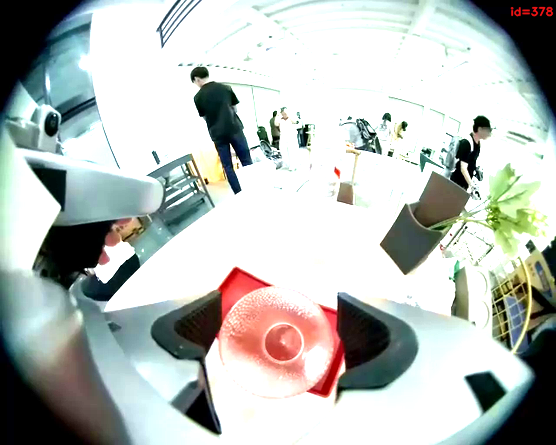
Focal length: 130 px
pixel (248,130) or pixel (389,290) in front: pixel (389,290)
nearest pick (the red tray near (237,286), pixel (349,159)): the red tray near (237,286)
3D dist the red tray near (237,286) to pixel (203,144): 318 cm
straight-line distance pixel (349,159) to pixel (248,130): 306 cm
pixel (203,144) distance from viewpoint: 229 cm
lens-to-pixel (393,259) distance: 19 cm
